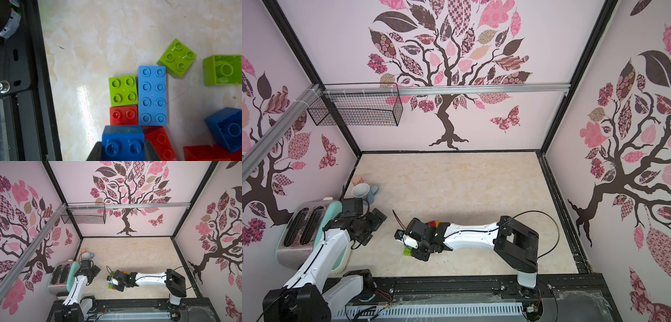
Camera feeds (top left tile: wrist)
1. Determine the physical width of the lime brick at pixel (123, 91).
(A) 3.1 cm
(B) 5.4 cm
(A)
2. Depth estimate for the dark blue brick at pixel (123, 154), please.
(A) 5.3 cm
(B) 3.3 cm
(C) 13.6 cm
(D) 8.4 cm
(D)
